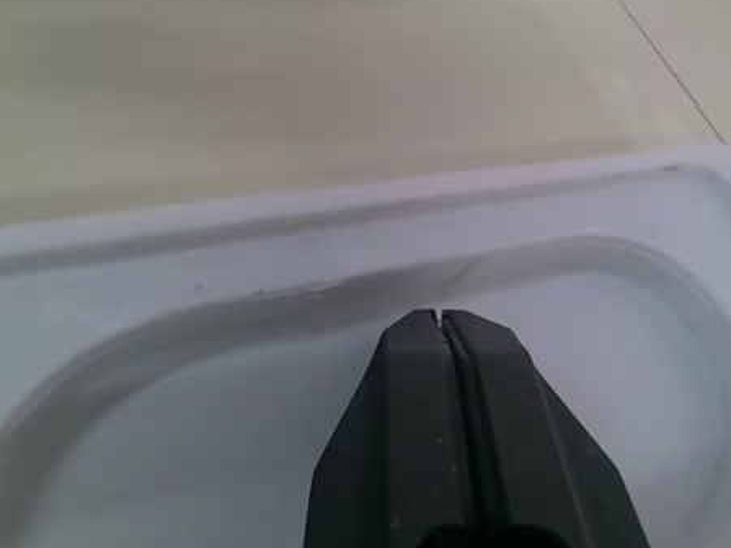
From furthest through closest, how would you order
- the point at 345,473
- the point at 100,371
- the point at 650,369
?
the point at 650,369, the point at 100,371, the point at 345,473

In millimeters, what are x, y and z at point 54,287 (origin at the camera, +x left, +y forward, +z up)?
(42, 88, -2)

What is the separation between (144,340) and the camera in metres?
0.09

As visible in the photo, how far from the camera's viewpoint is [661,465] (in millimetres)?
109

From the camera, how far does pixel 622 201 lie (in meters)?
0.14

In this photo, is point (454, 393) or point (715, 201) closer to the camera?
point (454, 393)

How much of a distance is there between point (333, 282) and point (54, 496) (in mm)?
47

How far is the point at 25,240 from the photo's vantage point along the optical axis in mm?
91

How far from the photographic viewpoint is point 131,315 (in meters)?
0.09

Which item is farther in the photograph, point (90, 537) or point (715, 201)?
point (715, 201)

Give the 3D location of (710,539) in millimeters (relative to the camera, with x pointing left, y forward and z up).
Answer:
(-57, 103, -44)

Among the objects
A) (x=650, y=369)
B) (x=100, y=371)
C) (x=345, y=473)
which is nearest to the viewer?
(x=345, y=473)

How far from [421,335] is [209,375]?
3.1 centimetres

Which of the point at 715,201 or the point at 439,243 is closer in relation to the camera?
the point at 439,243

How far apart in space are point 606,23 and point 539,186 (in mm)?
124

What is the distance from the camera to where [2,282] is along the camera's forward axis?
87 mm

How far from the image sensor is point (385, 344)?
0.254 ft

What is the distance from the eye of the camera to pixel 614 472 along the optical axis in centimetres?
6.5

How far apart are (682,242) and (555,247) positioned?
35mm

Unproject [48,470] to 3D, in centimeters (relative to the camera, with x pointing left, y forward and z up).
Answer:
(4.0, 8.2, -2.5)

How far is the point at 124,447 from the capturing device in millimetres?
86

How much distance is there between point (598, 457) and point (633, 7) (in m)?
0.22
